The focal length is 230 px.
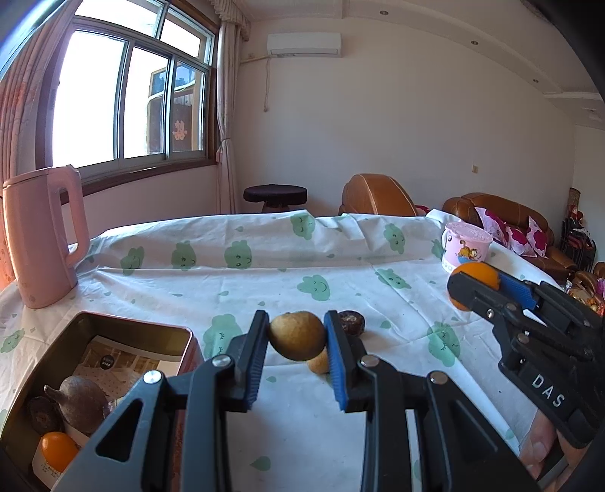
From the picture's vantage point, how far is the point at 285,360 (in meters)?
0.198

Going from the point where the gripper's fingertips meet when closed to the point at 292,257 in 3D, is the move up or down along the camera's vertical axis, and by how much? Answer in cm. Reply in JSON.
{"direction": "up", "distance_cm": 3.8}

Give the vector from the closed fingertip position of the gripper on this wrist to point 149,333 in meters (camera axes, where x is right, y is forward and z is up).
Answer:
(-0.131, 0.039, -0.032)

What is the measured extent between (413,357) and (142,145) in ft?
5.950

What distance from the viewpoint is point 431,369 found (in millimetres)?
179

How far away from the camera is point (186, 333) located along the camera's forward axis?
166mm

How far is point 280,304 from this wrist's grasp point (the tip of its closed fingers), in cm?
14.9

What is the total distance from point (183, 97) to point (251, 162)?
1059 millimetres

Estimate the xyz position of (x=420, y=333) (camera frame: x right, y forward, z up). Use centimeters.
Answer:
(14.1, 22.5, -8.5)

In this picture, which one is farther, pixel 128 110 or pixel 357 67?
pixel 357 67

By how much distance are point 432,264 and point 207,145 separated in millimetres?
2222

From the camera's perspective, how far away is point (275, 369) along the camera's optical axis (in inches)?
7.40

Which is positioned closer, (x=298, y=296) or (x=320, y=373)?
(x=320, y=373)

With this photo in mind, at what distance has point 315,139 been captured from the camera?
2.182m

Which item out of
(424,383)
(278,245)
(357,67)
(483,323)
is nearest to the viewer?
(424,383)

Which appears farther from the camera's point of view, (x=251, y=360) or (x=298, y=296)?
(x=298, y=296)

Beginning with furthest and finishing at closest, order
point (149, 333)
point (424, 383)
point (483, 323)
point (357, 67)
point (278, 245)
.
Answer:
point (357, 67)
point (278, 245)
point (483, 323)
point (149, 333)
point (424, 383)

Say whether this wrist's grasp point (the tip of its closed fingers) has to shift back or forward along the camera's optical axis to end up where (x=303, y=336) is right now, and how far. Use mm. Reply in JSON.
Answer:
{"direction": "back", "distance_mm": 30}

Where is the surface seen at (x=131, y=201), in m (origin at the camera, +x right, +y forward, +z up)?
(-1.001, 1.111, 0.347)

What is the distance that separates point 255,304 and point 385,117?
2496mm

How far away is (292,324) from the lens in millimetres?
104

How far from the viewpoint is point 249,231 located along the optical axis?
379mm

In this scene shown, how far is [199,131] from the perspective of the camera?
6.079 feet

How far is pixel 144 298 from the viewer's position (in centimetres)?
25.8

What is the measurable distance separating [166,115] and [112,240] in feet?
5.241

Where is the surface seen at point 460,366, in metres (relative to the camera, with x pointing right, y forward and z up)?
(0.168, 0.173, -0.109)

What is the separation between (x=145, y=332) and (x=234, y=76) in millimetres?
2543
